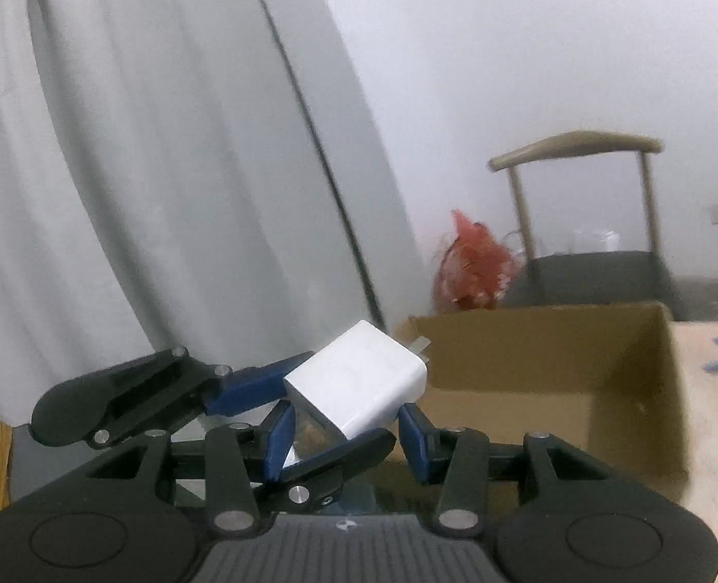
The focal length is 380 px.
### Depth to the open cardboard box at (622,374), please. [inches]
Depth: 14.3 in.

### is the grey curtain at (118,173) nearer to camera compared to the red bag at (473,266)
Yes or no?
yes

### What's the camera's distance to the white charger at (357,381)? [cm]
Maybe 14.6 cm.

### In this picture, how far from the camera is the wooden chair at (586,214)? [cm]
Approximately 146.9 cm.

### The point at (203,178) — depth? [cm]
I'd say 114.7 cm.

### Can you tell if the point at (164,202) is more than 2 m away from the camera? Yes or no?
no

